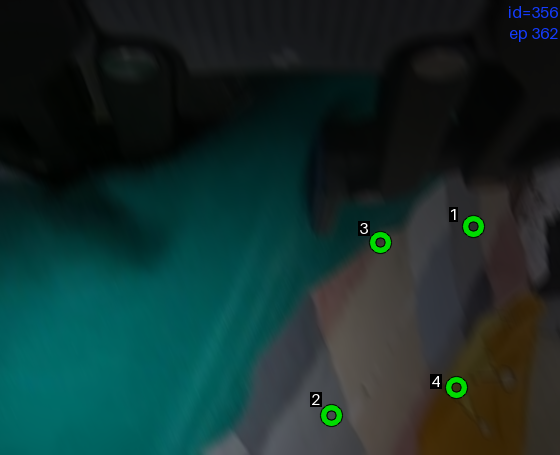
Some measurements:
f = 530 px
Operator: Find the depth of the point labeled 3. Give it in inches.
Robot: 27.1
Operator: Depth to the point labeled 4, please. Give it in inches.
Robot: 45.1
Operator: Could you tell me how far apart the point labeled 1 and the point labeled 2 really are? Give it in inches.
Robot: 22.4
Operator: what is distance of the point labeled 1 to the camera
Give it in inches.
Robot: 41.5
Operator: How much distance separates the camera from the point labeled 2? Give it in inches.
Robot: 26.6
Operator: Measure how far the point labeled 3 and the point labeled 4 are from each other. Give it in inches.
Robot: 25.1
